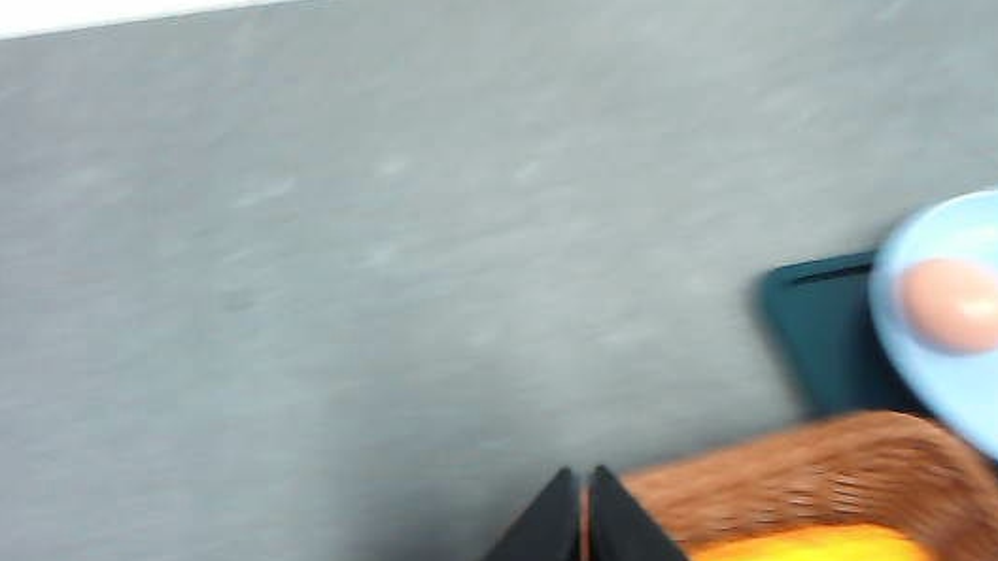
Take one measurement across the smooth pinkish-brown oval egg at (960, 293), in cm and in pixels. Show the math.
True size ≈ 4.8 cm
Endpoints: (960, 259), (960, 352)
Apparent size = 352 - 259 = 93 px
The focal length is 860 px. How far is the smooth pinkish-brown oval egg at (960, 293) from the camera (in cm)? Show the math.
Depth = focal length × true size / apparent size = 860 × 4.8 / 93 = 44.4 cm
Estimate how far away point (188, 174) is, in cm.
52.2
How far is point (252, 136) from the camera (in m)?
0.548
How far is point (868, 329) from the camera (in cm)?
46.7
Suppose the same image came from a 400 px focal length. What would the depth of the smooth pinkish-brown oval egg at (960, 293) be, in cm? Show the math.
Depth = focal length × true size / apparent size = 400 × 4.8 / 93 = 20.6 cm
